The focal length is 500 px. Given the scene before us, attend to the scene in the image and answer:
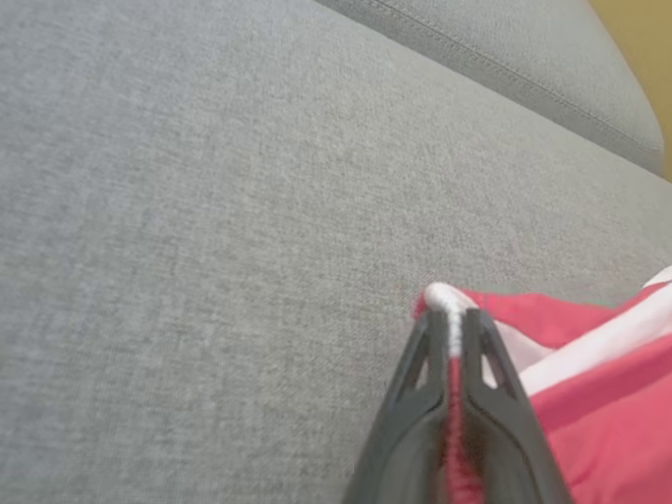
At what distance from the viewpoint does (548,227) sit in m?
0.203

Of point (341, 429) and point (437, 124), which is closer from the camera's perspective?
point (341, 429)

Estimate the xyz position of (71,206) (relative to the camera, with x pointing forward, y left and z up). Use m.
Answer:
(0.128, 0.058, 0.010)

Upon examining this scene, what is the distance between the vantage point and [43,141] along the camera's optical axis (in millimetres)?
137

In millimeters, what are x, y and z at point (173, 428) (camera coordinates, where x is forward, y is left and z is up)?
(104, 31, -34)

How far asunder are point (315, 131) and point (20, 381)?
114mm

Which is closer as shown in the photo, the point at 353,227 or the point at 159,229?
the point at 159,229

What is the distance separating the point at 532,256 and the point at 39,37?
170 millimetres

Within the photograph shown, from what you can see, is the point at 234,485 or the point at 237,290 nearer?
the point at 234,485

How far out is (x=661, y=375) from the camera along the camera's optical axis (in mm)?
143

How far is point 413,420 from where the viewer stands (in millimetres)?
73

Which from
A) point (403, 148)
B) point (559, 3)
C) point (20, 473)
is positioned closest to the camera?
point (20, 473)

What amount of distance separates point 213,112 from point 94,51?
0.036 meters

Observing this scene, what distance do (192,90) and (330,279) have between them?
0.077 metres

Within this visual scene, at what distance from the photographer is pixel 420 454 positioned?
0.222 ft

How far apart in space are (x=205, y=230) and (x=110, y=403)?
4.8 centimetres

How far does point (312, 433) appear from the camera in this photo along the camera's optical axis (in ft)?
0.366

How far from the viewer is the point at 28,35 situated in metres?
0.160

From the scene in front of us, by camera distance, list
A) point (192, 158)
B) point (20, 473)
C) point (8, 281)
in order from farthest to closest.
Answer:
point (192, 158) > point (8, 281) > point (20, 473)

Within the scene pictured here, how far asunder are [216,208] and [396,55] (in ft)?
0.536

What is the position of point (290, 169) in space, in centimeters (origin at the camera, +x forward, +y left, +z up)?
(16.3, 1.3, 2.5)

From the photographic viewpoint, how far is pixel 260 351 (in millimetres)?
119

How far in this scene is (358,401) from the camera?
0.393 ft
